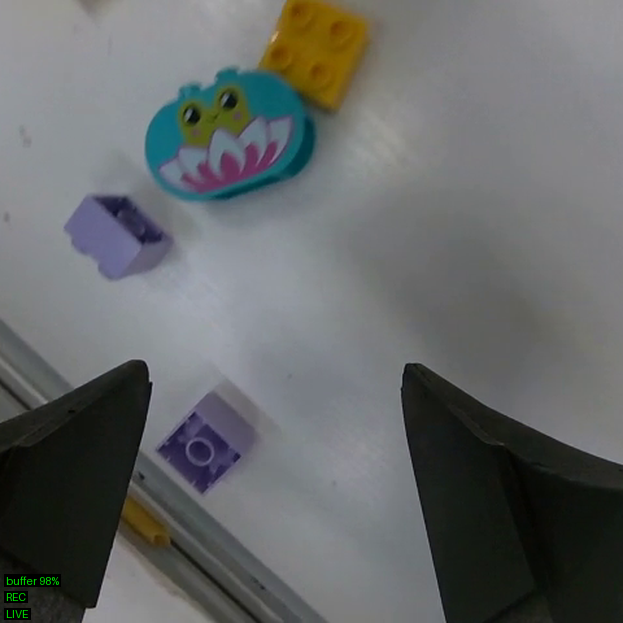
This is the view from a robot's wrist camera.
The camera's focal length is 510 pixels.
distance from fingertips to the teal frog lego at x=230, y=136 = 9.2 centimetres
